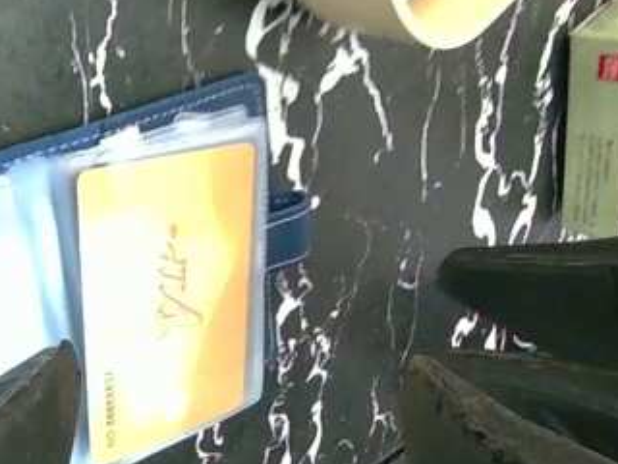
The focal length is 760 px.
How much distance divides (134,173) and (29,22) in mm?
42

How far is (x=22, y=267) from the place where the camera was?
0.17 meters

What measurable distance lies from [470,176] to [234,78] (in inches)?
6.23

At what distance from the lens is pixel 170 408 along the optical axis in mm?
215

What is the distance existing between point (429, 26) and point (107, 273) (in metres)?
0.12

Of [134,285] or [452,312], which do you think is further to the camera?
[452,312]

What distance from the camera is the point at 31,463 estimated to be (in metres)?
0.12

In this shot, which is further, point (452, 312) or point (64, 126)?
point (452, 312)

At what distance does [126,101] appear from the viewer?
19.2 centimetres

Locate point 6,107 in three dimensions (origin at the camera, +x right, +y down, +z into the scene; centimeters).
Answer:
(-6.8, -2.8, 16.7)

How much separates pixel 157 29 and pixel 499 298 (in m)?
0.12

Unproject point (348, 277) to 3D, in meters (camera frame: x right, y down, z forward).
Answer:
(0.015, 0.018, 0.294)

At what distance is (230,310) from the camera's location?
22.0cm

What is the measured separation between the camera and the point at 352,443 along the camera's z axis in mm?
336

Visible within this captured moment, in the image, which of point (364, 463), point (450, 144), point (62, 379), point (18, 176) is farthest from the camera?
point (364, 463)

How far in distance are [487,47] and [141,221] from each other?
0.622 ft

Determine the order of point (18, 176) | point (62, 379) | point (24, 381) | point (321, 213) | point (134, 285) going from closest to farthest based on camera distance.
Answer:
point (24, 381) < point (62, 379) < point (18, 176) < point (134, 285) < point (321, 213)

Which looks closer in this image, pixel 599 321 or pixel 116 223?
pixel 116 223

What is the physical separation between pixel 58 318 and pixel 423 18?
137 mm

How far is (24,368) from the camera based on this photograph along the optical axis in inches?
5.05

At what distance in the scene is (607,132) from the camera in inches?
15.10

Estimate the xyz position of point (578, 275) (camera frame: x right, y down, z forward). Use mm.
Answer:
(73, 12, 212)

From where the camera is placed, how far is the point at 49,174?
0.17 m
